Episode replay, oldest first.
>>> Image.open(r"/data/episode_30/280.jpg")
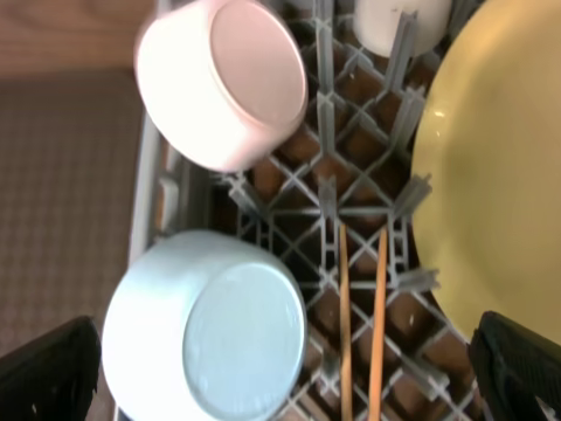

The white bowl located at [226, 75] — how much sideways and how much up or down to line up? 3.1 centimetres to the left, 5.1 centimetres up
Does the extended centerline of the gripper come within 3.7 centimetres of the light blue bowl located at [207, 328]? No
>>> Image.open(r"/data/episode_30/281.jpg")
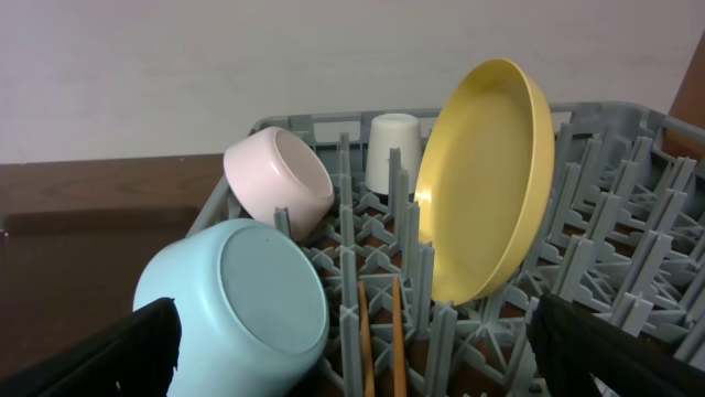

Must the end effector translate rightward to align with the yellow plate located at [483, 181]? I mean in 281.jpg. Yes
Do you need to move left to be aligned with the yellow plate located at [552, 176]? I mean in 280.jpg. No
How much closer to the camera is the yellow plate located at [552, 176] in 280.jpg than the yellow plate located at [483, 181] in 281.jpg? 10.1 centimetres
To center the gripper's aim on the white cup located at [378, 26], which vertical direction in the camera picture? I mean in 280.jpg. Up
